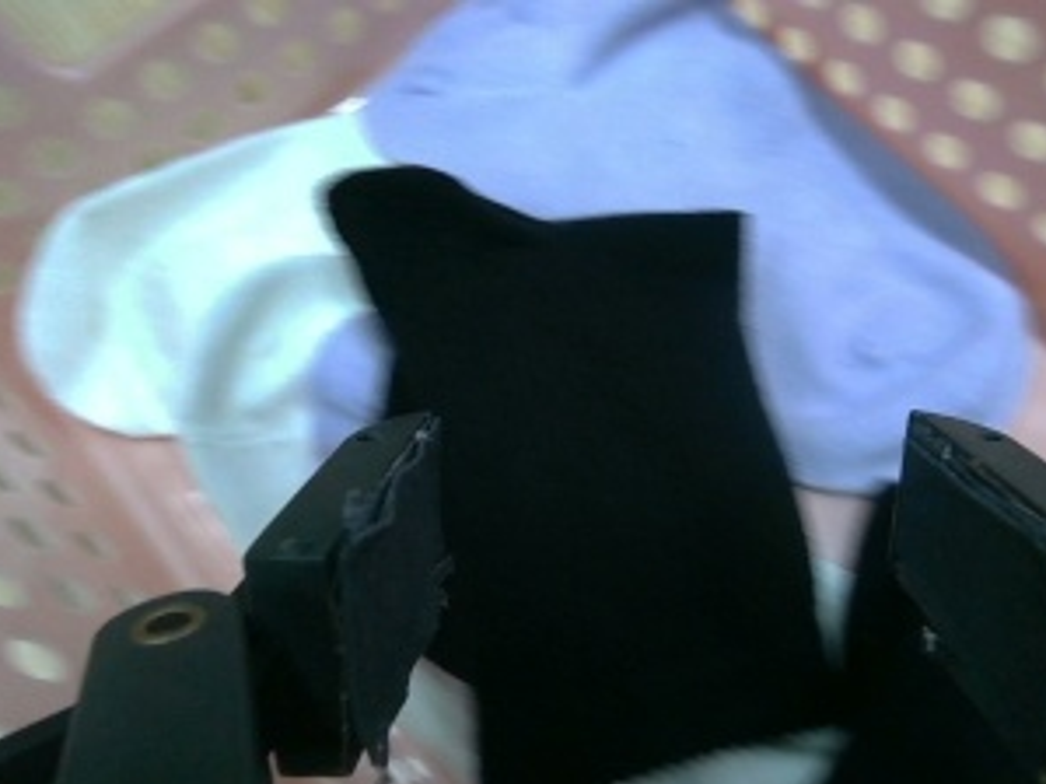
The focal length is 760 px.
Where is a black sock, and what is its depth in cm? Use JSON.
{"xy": [599, 474], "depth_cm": 16.1}
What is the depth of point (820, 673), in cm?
15.2
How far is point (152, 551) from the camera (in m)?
0.17
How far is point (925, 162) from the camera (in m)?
0.18
